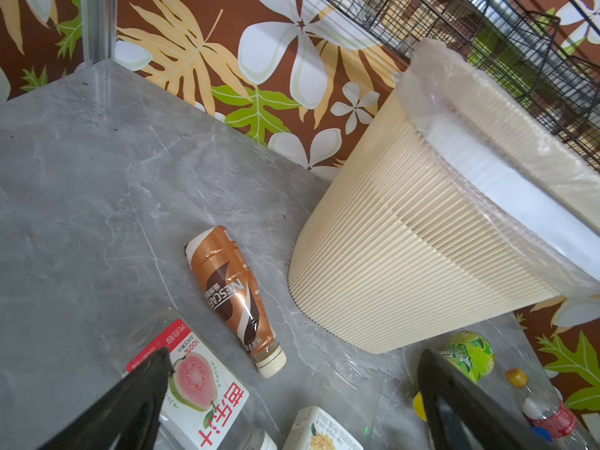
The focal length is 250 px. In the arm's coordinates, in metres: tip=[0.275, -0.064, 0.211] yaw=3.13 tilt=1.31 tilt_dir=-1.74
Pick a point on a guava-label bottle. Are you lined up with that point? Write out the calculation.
Guava-label bottle: at (199, 390)
Going straight down, the gripper lands at: (188, 430)
Error right in the image ≈ 0.002 m
Error up in the image ≈ 0.024 m
Image right, in the arm's axes = (cos(yaw), sin(yaw)) = (cos(3.13), sin(3.13)) = (-1.000, 0.012)
Image up, in the arm's axes = (-sin(yaw), cos(yaw)) = (-0.012, -1.000)
Move = error right * image right + error up * image up = 0.002 * (-1.000, 0.012) + 0.024 * (-0.012, -1.000) = (-0.002, -0.024) m
Goal = tip + move = (0.275, -0.064) + (-0.002, -0.024) = (0.273, -0.088) m
Length of the move = sqrt((-0.002)^2 + (-0.024)^2) = 0.024 m
Lined up (within 0.02 m)? 0.024 >= 0.02, so no
